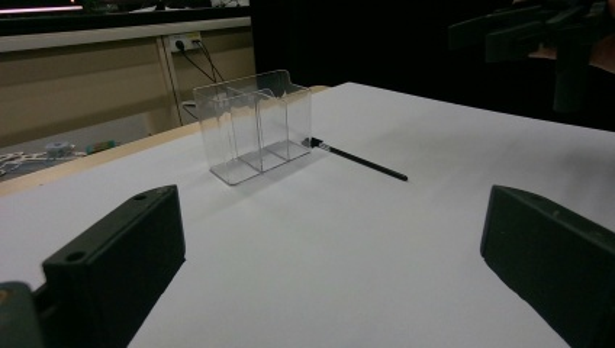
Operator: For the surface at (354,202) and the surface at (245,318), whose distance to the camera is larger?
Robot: The surface at (354,202).
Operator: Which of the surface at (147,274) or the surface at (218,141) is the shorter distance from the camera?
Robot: The surface at (147,274).
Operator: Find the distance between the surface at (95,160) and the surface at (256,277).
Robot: 36 cm.
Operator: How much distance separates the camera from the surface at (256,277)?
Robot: 25 cm.
